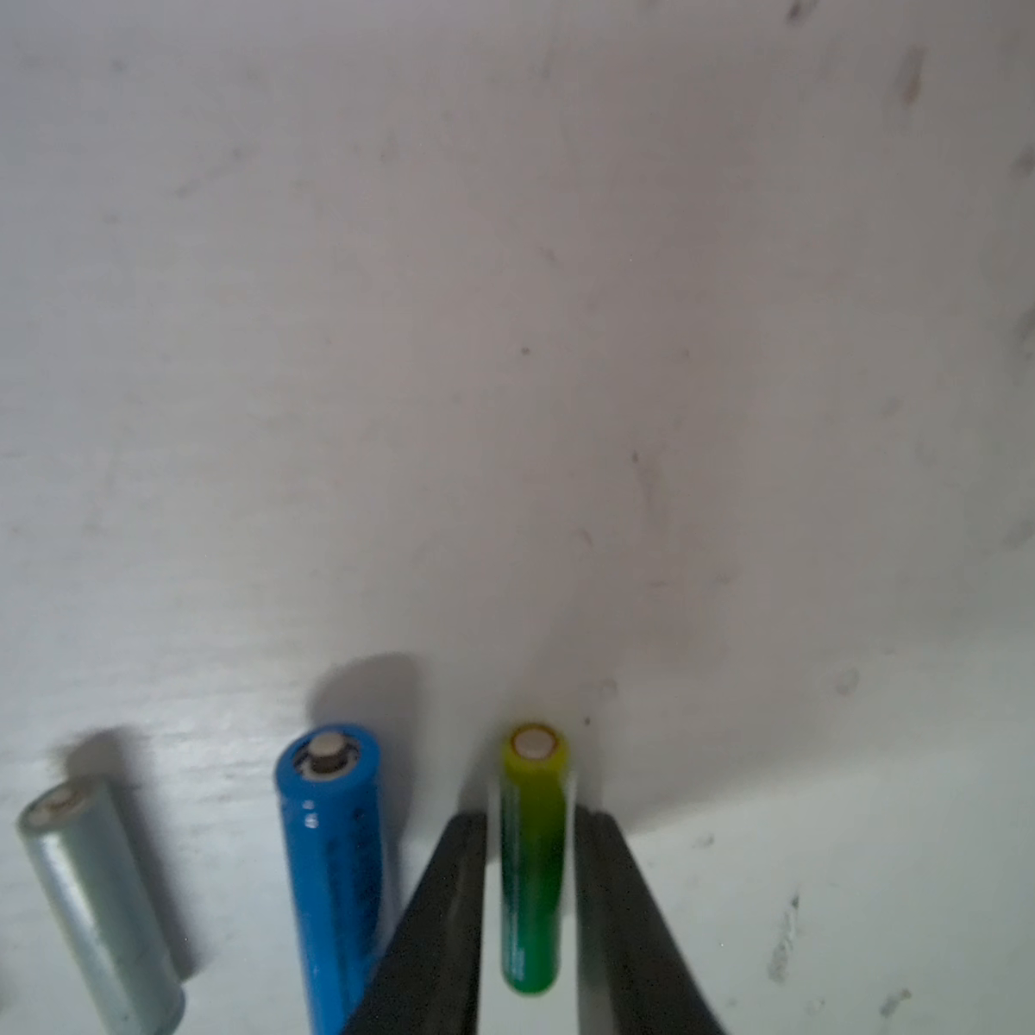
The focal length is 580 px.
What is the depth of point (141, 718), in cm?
8.2
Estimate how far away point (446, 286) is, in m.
0.07
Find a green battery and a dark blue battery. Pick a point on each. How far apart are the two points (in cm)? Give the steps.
Green battery: at (536, 749), depth ≈ 8.4 cm
Dark blue battery: at (329, 763), depth ≈ 7.8 cm
Difference across the image ≈ 2.8 cm
Depth difference = 8.4 − 7.8 = 0.6 cm
Total distance = √(difference across the image² + depth difference²) = √(2.8² + 0.6²) = 2.9 cm
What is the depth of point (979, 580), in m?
0.09
